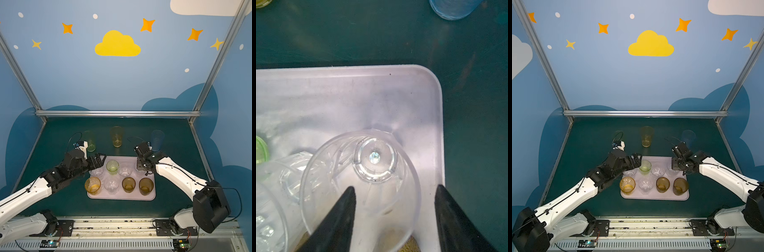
**Across and up/down, how far is the flat pale pink-lilac tray at (317, 89) from where the TCP is pointing? Reply in plain English.**
You'd go 3.8 inches to the left and 1.0 inches up.

**What's the range from the camera to the flat pale pink-lilac tray at (317, 89)? Reply in plain English.**
The camera is 7.6 inches from the flat pale pink-lilac tray at (317, 89).

